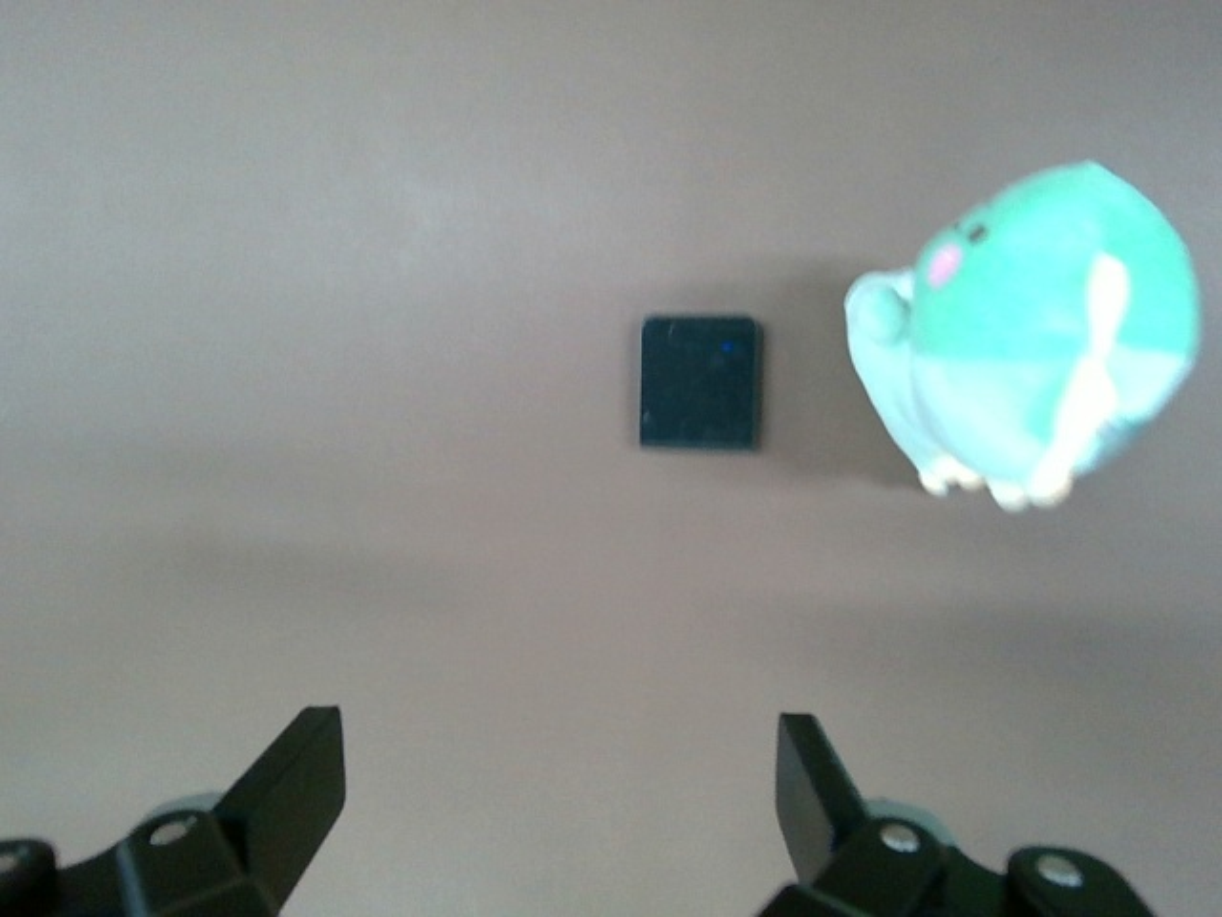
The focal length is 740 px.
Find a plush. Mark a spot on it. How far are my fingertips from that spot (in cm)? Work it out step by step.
Where the fingertips would meet: at (567, 730), depth ≈ 16.4 cm
Plush: at (1037, 333), depth ≈ 27.1 cm
Ahead = object depth − fingertip depth = 27.1 − 16.4 = 10.7 cm
Right of the fingertips ≈ 16.7 cm
Down from the fingertips ≈ -10.7 cm
Total distance = √(ahead² + right² + down²) = √(10.7² + 16.7² + (-10.7)²) = 22.5 cm
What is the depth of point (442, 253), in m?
0.480
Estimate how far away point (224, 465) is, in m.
0.527
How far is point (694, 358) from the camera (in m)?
0.454
